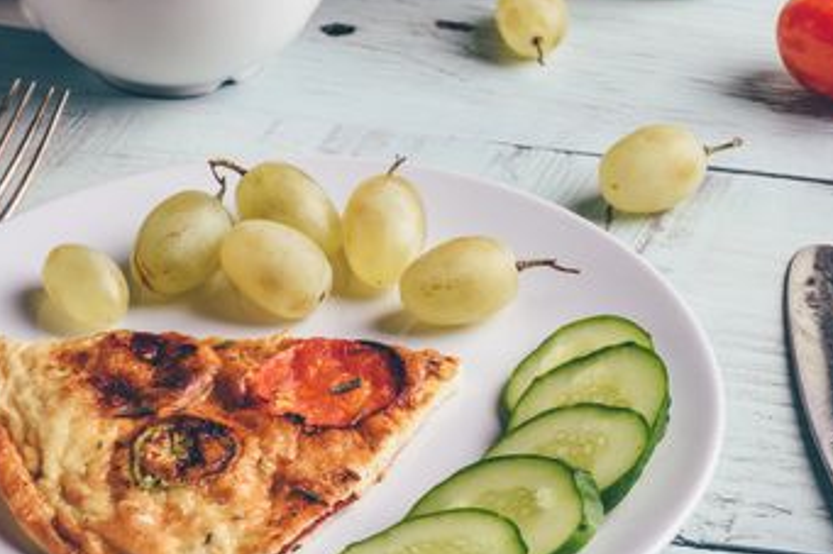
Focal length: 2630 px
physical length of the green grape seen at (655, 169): 4.3cm.
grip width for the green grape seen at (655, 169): 2.4cm.
